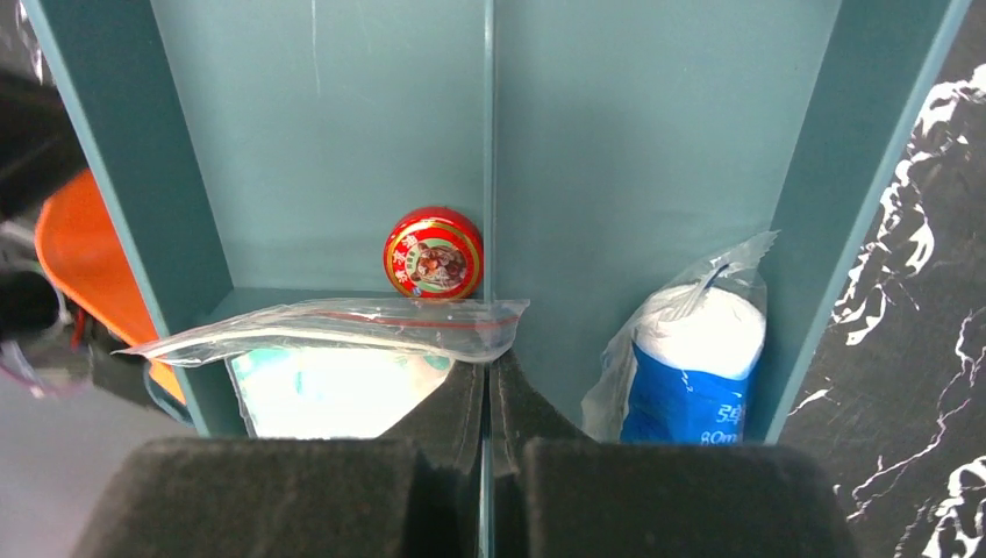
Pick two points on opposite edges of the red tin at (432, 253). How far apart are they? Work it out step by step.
Physical size ≈ 2.4 cm
Edge pixels: (383, 253), (481, 253)
Size in pixels = 481 − 383 = 98 px
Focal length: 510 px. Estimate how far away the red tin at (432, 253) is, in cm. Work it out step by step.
Distance from the camera = focal length × physical size ÷ size in pixels = 510 × 2.4 ÷ 98 = 12.5 cm
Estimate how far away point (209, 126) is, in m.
0.122
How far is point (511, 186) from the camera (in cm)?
12.7
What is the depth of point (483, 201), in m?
0.128
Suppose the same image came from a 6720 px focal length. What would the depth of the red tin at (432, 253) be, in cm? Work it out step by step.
Distance from the camera = focal length × physical size ÷ size in pixels = 6720 × 2.4 ÷ 98 = 164.6 cm
